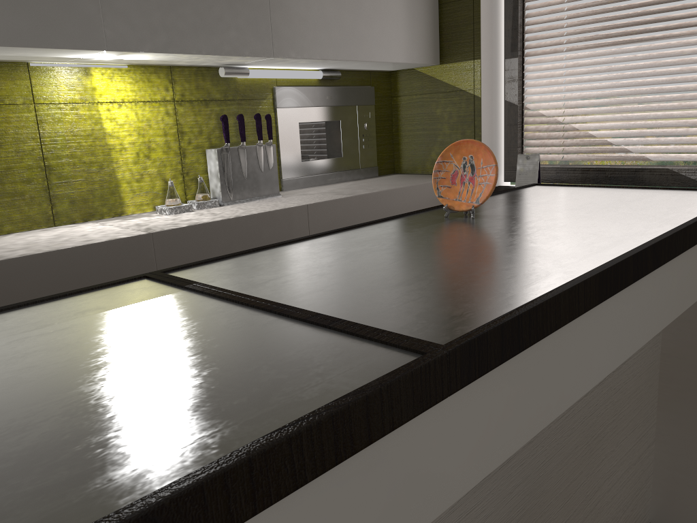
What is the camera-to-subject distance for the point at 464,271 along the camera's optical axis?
1003mm

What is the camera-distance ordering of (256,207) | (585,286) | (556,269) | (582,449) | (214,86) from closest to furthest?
(585,286) < (556,269) < (582,449) < (256,207) < (214,86)

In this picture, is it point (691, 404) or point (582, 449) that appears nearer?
point (582, 449)

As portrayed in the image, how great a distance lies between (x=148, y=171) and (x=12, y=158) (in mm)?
478

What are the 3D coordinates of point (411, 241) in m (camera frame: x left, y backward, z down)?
(-0.13, -1.27, -0.04)

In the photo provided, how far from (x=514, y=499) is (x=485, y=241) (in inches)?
21.9

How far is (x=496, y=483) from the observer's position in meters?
1.22

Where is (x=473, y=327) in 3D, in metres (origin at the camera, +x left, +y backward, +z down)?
(-0.15, -0.74, 0.08)

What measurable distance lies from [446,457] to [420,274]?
370 mm

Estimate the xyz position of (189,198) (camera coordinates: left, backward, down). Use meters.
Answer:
(0.65, -2.46, -0.26)

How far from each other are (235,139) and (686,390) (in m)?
1.93

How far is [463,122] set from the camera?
9.80ft

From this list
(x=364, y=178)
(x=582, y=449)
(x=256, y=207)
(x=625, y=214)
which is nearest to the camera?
(x=625, y=214)

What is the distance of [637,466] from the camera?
1877mm

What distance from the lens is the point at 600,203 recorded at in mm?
1626

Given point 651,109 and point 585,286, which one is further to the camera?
point 651,109

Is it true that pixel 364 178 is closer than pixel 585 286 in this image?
No

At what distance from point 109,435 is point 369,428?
23cm

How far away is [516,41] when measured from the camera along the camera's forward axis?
113 inches

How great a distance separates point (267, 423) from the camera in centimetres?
53

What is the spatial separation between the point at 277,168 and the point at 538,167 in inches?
47.0

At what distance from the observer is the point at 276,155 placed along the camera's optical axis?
256 cm

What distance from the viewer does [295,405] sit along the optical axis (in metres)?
0.56
